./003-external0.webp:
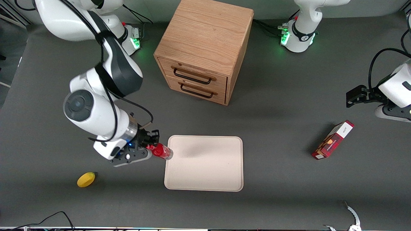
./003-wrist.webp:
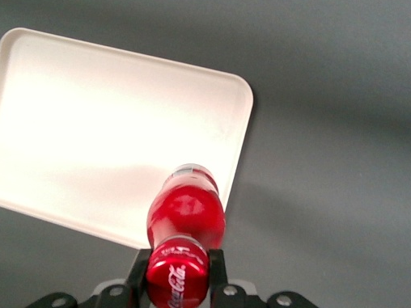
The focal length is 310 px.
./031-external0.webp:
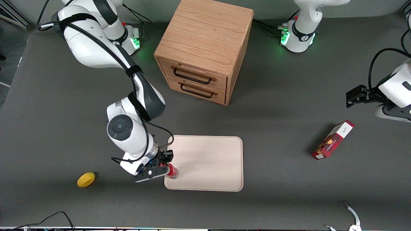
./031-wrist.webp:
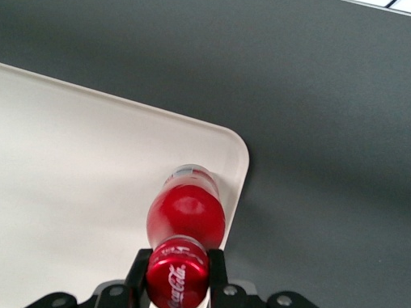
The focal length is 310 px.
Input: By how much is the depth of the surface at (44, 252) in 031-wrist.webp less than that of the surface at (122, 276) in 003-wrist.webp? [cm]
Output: 12.8
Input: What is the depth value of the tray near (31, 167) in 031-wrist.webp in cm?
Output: 33.6
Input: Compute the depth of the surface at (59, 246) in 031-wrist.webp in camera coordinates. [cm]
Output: 33.1
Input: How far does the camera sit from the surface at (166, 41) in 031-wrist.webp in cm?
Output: 34.1
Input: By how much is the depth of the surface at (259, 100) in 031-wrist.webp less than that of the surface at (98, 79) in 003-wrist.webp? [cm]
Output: 10.8
